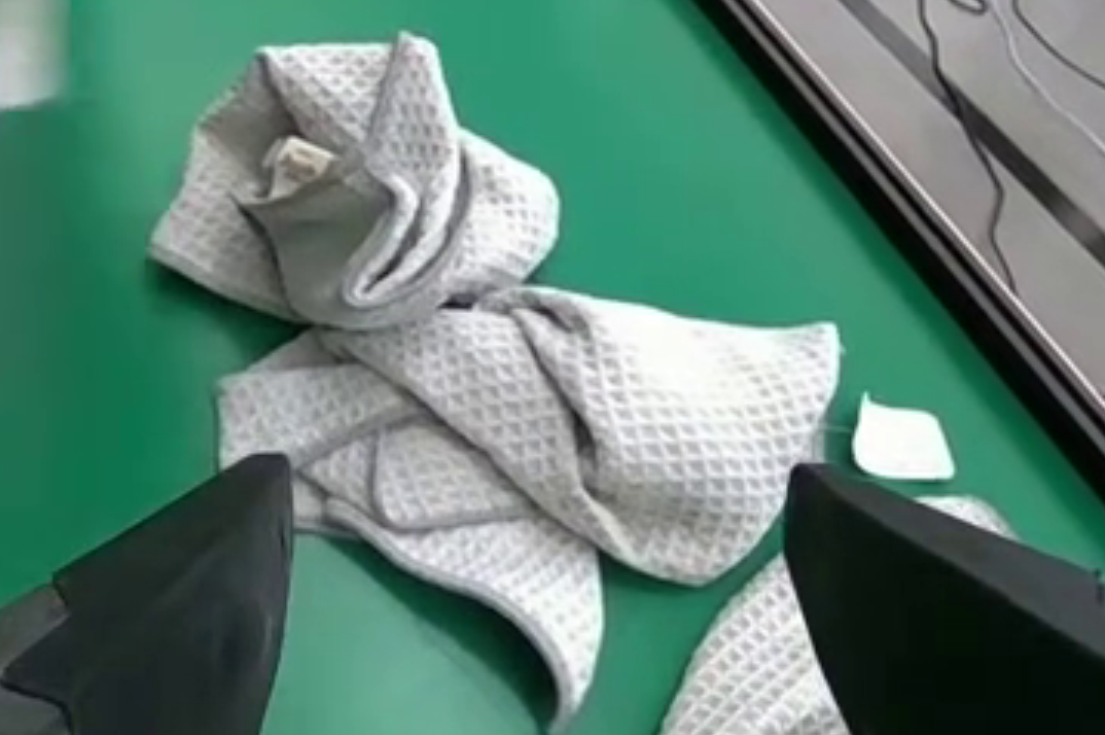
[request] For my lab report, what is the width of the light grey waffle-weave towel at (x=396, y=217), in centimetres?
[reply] 15.3 cm
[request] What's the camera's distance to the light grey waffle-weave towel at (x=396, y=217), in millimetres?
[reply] 359 mm
